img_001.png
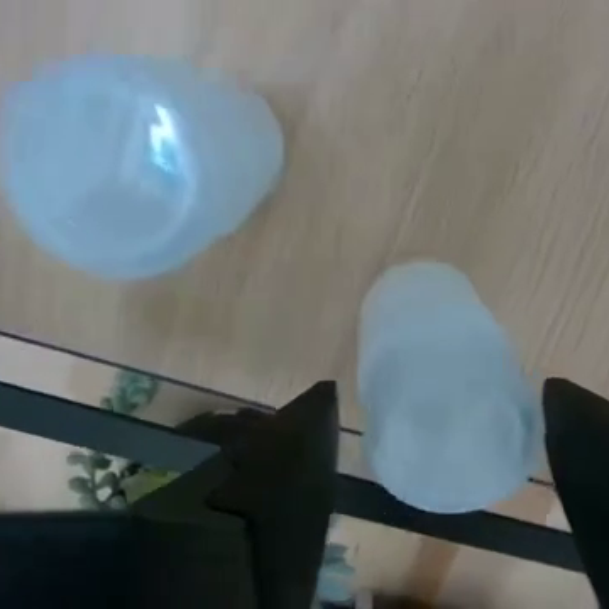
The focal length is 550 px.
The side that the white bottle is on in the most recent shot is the right.
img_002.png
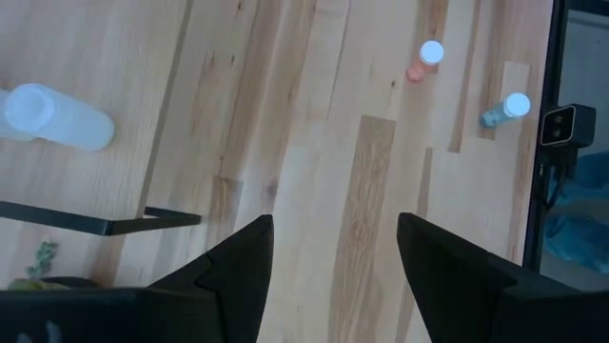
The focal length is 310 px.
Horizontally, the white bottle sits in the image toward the left.
